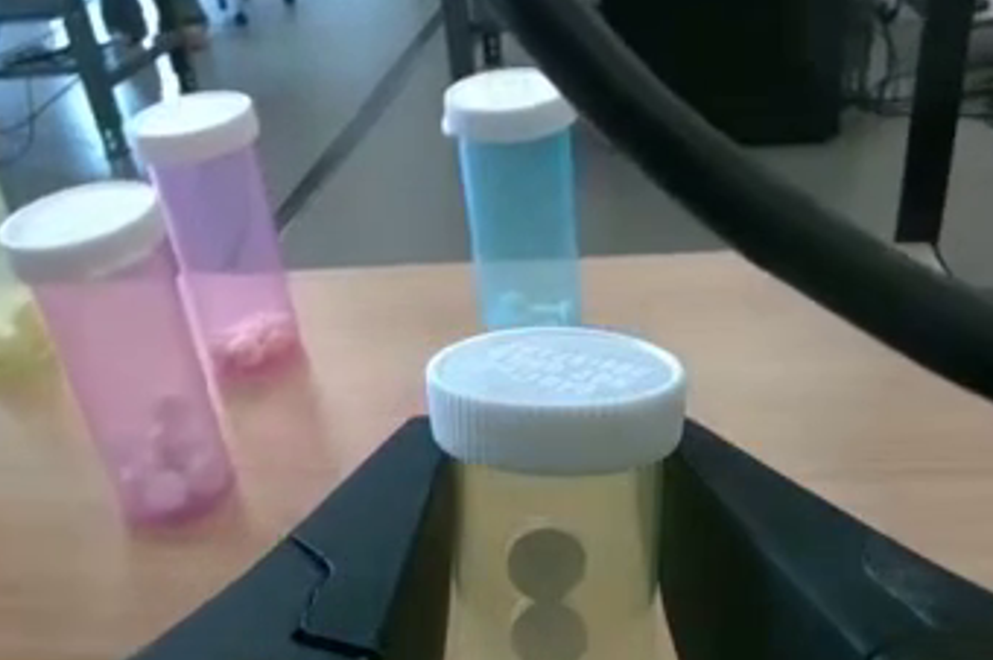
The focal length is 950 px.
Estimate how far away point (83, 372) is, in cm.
16.5
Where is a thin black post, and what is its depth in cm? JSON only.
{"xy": [938, 77], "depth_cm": 23.1}
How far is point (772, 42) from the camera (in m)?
2.336
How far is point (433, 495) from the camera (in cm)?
8.7
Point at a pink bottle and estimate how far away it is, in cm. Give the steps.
Position in the image: (83, 240)
Edge pixels: (69, 379), (188, 324)
Apparent span = √((188 - 69)² + (379 - 324)²) = 131 px
Real span ≈ 2.2 cm
Distance from the camera = focal length · real span / apparent span = 950 · 2.2 / 131 = 16.0 cm
